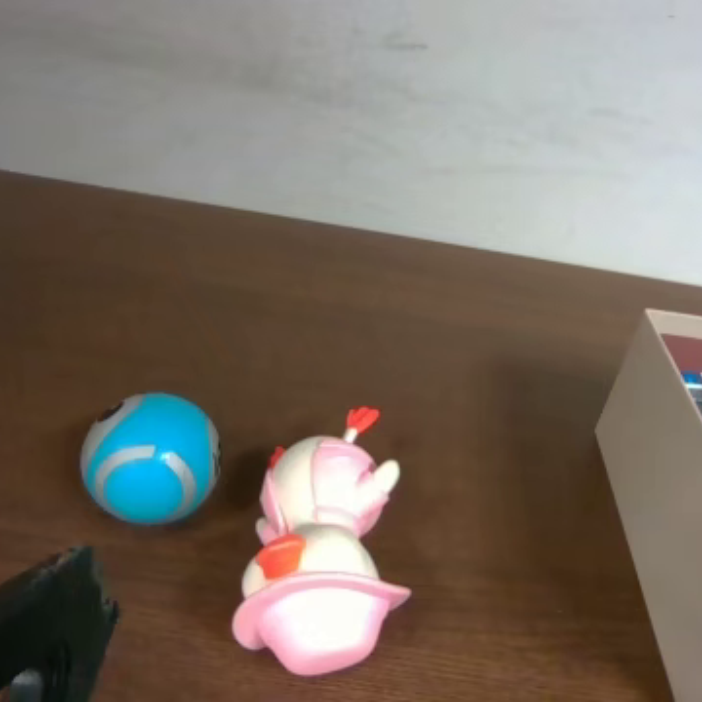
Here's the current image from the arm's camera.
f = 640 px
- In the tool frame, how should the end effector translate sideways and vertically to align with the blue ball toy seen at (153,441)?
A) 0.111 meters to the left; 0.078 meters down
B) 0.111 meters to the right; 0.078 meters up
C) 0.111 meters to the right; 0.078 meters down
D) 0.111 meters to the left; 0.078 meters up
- A) 0.111 meters to the left; 0.078 meters down
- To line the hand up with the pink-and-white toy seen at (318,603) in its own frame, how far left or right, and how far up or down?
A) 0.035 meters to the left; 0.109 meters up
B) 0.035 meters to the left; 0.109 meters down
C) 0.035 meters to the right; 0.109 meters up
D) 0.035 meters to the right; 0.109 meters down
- B) 0.035 meters to the left; 0.109 meters down
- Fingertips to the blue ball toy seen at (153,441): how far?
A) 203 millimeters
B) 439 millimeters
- A) 203 millimeters
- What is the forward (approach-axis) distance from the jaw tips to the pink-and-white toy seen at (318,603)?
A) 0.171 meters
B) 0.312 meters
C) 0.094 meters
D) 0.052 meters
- C) 0.094 meters
